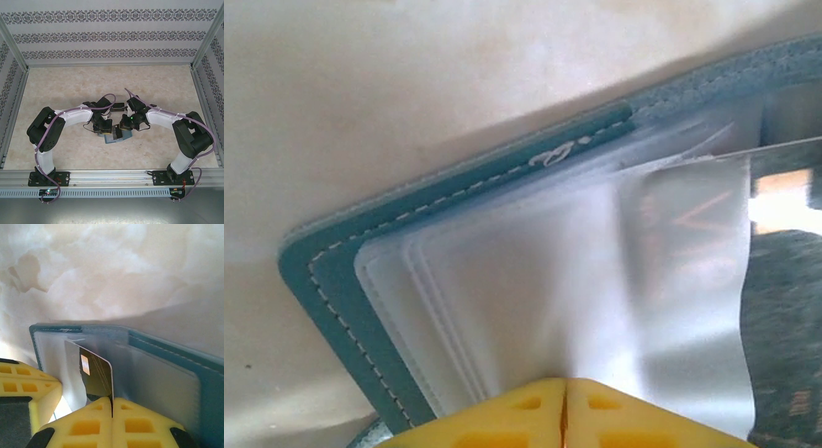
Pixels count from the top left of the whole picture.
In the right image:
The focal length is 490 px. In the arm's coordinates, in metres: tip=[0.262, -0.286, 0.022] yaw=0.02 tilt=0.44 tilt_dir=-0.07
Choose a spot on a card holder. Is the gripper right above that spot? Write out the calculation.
Card holder: pixel (328, 294)
Where the gripper would land: (543, 365)
Offset right in the image ≈ -0.035 m
Offset up in the image ≈ 0.031 m
Image right, in the arm's axes = (cos(yaw), sin(yaw)) = (cos(0.02), sin(0.02)) = (1.000, 0.020)
Image up, in the arm's axes = (-sin(yaw), cos(yaw)) = (-0.020, 1.000)
Move = offset right · image right + offset up · image up = -0.035 · (1.000, 0.020) + 0.031 · (-0.020, 1.000) = (-0.036, 0.030) m
Target = tip + move = (0.262, -0.286) + (-0.036, 0.030) = (0.226, -0.256) m
Length of the move = √((-0.036)² + 0.030²) = 0.047 m
Lined up (within 0.02 m)? 0.047 ≥ 0.02, so no
